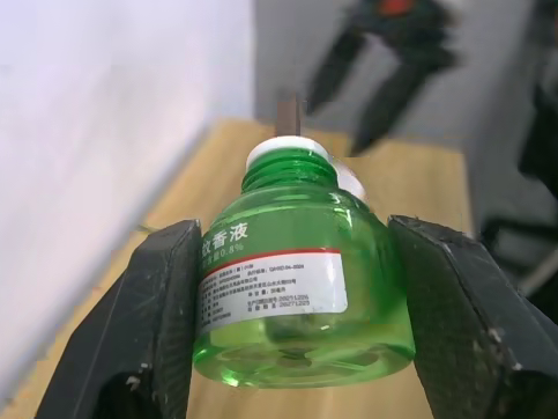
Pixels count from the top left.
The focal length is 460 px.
farthest of the green liquid bottle and the white ribbed cap located at column 277, row 142: white ribbed cap
approx. length of the green liquid bottle (millimeters): 55
width of the green liquid bottle (millimeters): 38
